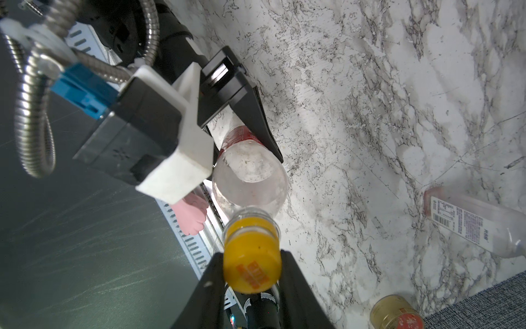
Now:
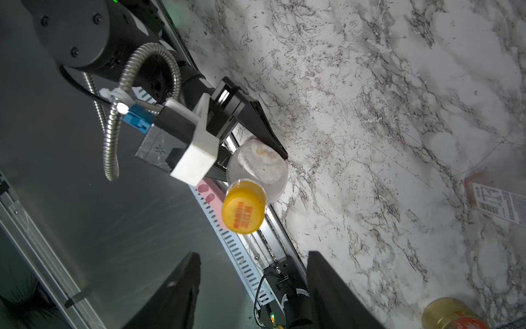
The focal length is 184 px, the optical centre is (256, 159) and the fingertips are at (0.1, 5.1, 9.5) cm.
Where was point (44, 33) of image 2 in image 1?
out of view
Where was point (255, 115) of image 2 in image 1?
[257, 107]
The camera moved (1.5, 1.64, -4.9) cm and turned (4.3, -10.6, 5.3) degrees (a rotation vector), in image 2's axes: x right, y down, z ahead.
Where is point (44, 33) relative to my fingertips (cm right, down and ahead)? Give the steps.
In image 1: out of view, so can't triangulate
Depth: about 12.4 cm
Right of the camera: about -14.3 cm
Down from the camera: about -7.9 cm
From the fingertips = (right, down, depth) - fingertips = (-14.3, -7.9, 12.4) - (0.1, 5.1, 9.5) = (-14.4, -13.0, 2.9) cm
Between the fingers? no
